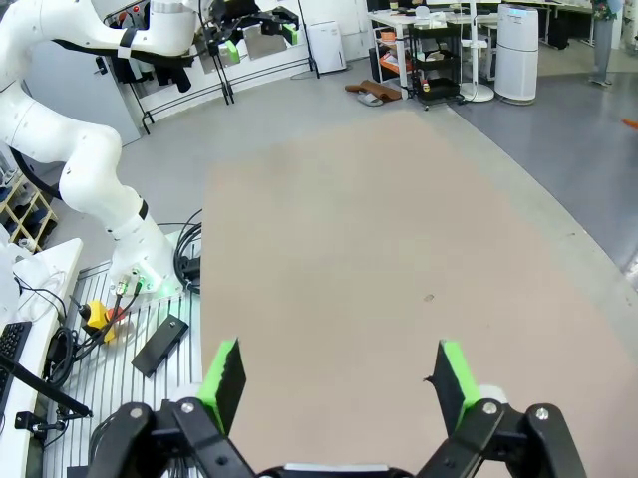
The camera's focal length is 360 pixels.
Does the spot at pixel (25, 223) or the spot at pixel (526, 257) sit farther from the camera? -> spot at pixel (25, 223)
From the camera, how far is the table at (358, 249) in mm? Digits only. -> 601
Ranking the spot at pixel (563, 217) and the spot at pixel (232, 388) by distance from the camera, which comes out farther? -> spot at pixel (563, 217)
